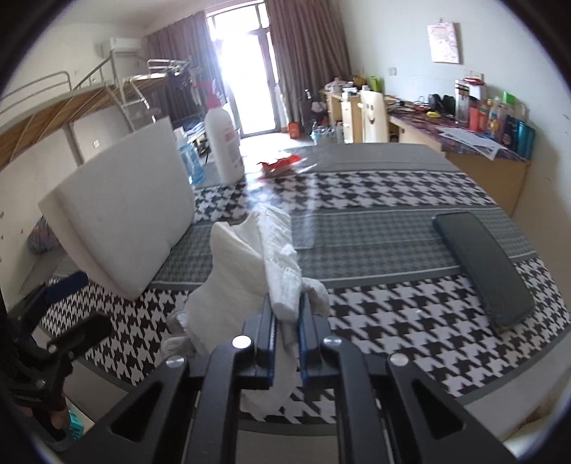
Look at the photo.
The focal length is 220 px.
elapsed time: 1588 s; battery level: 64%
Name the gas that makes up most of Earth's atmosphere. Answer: Nitrogen makes up most of Earth's atmosphere.
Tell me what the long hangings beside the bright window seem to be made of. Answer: They seem to be made of fabric.
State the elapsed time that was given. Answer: The elapsed time given is 1588 s.
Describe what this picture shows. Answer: A gripper holds a crumpled white cloth over a table with a black-and-white patterned covering, in a room with a bright window, curtains and a cluttered counter in the background.
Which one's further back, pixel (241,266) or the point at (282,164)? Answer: The point at (282,164)
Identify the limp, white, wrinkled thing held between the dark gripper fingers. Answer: It is a crumpled white cloth.
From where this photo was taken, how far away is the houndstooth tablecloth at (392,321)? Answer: Approx. 15 cm
